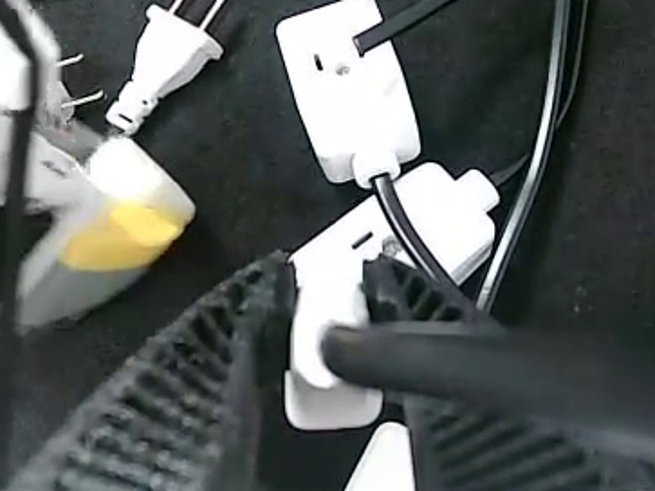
> How far does the camera sit from the square socket block located at <349, 85>?
21.7 cm
> How far does the camera sit from the spot at <599, 320>?
20.9 cm
> How far does the camera sit from the spot at <91, 109>?
25.8 cm
> How far does the camera sit from the spot at <204, 161>?
24.6 cm
> How far does the camera sit from the spot at <249, 123>?
24.6 cm
